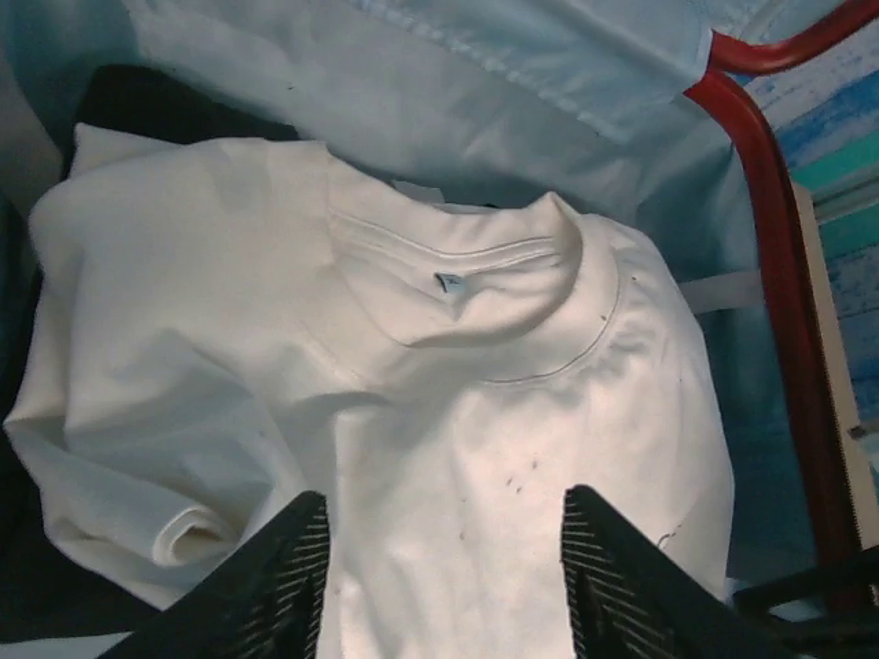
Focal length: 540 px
If a hook dragged the dark cloth @ <165, 103> horizontally until it lined up with the picture's centre, would it move left or right? Answer: Right
Should a centred tool travel towards or away from the right side of the frame to grab the dark cloth @ <165, 103>? Answer: Away from
